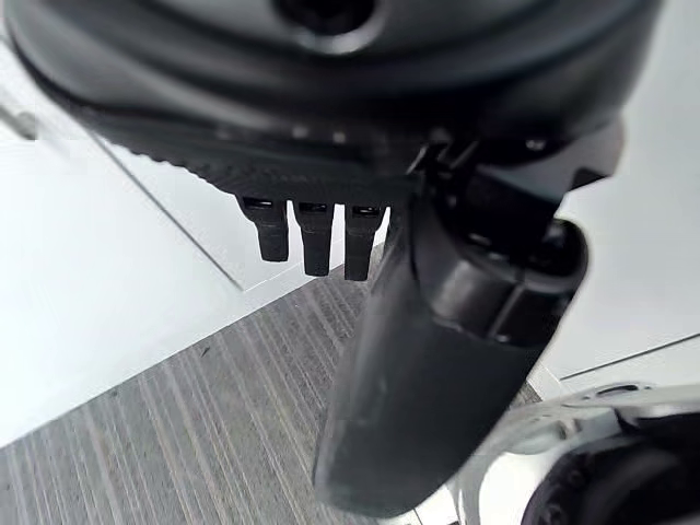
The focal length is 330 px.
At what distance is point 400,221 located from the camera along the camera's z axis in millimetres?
61

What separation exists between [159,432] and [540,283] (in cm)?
86.7

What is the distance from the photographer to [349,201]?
0.084 m

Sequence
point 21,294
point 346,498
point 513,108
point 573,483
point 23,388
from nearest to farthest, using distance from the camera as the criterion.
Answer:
point 513,108 < point 346,498 < point 573,483 < point 21,294 < point 23,388

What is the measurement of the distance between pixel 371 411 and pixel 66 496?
0.957 metres

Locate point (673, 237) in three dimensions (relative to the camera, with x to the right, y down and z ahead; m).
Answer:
(0.254, -0.030, 0.272)

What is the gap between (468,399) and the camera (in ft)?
0.199

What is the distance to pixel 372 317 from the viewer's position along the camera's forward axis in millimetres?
62

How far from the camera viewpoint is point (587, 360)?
474 mm

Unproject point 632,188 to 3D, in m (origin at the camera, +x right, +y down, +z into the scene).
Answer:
(0.225, -0.072, 0.280)

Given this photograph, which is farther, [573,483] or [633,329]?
[633,329]

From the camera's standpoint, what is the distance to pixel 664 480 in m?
0.105

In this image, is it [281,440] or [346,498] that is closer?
[346,498]

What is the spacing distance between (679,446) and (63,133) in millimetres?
466

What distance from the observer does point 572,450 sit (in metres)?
0.133

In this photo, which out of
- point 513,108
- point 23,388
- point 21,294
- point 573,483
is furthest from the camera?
point 23,388

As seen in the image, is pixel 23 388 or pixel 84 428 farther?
pixel 84 428

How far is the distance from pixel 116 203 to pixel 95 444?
0.611 meters

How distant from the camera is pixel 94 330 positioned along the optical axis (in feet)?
1.771

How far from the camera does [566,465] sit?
12.8 cm

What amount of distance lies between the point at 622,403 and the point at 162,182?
0.456 meters

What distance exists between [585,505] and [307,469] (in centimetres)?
66.0

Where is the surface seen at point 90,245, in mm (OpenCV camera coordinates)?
(-338, -36, 413)
